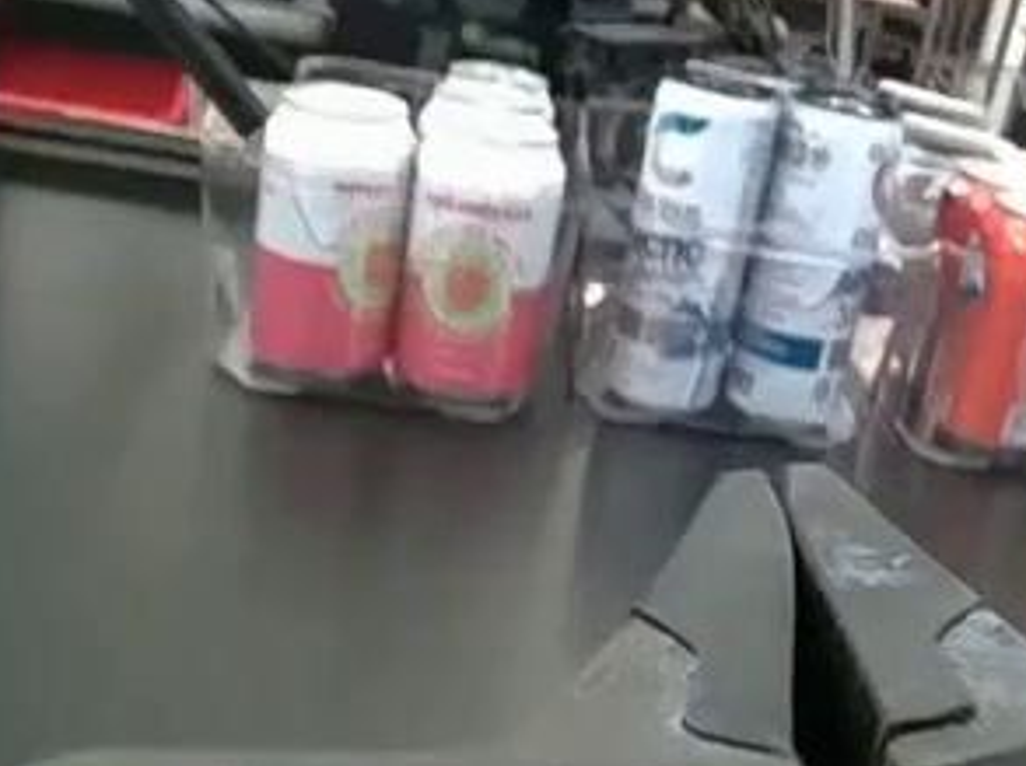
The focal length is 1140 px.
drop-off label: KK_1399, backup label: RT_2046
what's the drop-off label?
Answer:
the drop-off label is KK_1399.
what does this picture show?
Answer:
a dark gripper in front of a grey surface with drink cans lined up in clear plastic holders.
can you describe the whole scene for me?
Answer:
a few clear plastic holders with drink cans sit in a row along the far side of a dark grey surface. the cans on the left are pink and white, the middle ones are mostly white with some blue, and there's an orange-red one on the right. a dark two-fingered gripper comes in from the bottom right, and the background is cluttered with a red tray-like thing at the top left.
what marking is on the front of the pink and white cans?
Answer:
a round yellow-green ring design
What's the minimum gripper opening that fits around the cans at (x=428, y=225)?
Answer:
roughly 6.5 centimeters
